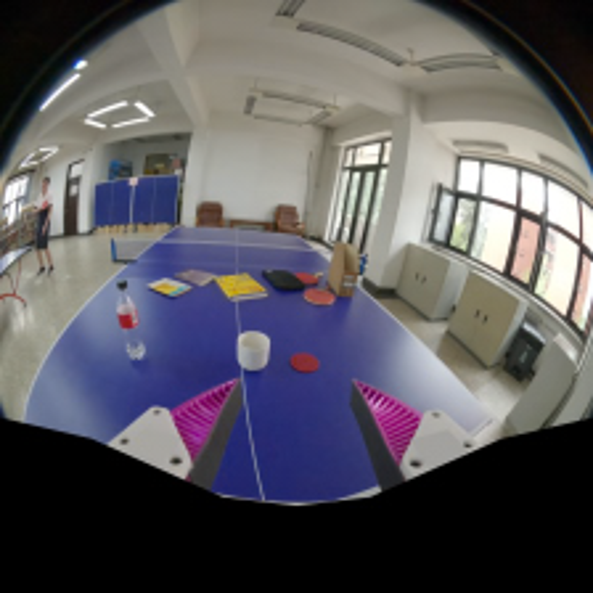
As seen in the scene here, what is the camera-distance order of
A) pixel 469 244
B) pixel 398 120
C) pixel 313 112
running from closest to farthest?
pixel 398 120 → pixel 469 244 → pixel 313 112

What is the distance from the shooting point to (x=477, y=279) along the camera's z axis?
2.21m

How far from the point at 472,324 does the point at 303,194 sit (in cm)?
586.1

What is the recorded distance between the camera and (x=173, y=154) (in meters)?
6.58

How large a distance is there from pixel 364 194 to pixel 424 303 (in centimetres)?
316.7

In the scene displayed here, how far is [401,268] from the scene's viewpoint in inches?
141.41

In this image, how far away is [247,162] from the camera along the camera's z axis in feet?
18.71

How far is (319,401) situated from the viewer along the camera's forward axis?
568 mm

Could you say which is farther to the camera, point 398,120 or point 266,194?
point 266,194

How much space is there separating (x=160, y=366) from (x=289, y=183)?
6.75 m

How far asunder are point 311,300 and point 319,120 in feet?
16.20

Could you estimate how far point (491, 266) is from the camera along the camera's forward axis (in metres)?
2.76

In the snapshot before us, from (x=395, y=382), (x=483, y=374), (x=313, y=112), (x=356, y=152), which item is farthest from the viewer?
(x=356, y=152)

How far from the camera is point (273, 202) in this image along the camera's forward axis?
6449 millimetres

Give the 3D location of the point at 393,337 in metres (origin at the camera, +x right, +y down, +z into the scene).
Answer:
(0.413, 0.179, 0.926)

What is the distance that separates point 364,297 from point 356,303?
10.9 centimetres

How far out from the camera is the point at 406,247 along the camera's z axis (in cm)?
343.8

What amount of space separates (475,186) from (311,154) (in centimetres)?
483.8

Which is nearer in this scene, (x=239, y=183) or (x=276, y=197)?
(x=239, y=183)

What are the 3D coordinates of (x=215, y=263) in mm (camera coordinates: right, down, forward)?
(-534, -213, 1453)

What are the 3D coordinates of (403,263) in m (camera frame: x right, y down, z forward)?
(1.777, -0.539, 3.550)

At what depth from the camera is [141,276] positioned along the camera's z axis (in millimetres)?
1093

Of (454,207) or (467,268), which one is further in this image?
(454,207)
